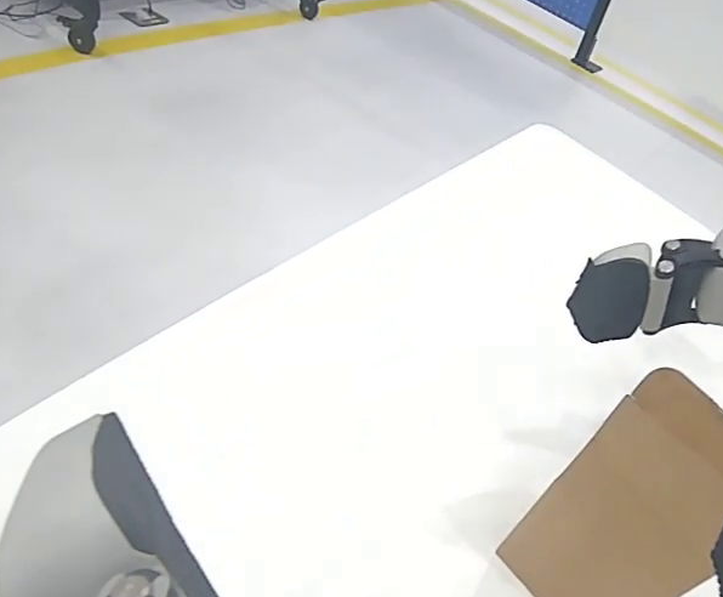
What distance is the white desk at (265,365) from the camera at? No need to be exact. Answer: roughly 40 cm
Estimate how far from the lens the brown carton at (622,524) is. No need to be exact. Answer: roughly 25 cm
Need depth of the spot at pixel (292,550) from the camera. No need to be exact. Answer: roughly 30 cm
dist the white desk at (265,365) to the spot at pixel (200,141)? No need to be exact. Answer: roughly 153 cm
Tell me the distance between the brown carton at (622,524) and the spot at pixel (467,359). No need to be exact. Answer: roughly 21 cm
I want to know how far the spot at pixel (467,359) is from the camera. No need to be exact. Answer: roughly 45 cm
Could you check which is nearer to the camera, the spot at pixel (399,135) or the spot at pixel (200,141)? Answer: the spot at pixel (200,141)
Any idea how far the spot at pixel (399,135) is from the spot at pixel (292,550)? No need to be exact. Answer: roughly 194 cm
